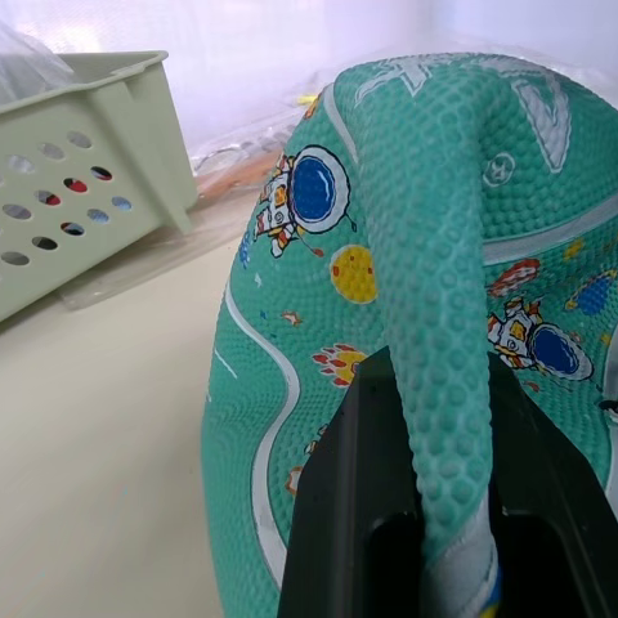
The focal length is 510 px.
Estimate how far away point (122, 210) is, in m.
0.338
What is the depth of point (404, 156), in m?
0.069
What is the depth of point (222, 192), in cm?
43.7
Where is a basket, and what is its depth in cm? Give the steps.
Position in the image: (75, 170)
Edge pixels: (16, 101), (96, 261)
Size in pixels = √((96 - 16)² + (261 - 101)²) = 179 px
Actual size ≈ 9.9 cm
Distance from the camera = focal length × actual size / size in pixels = 510 × 9.9 / 179 = 28.2 cm
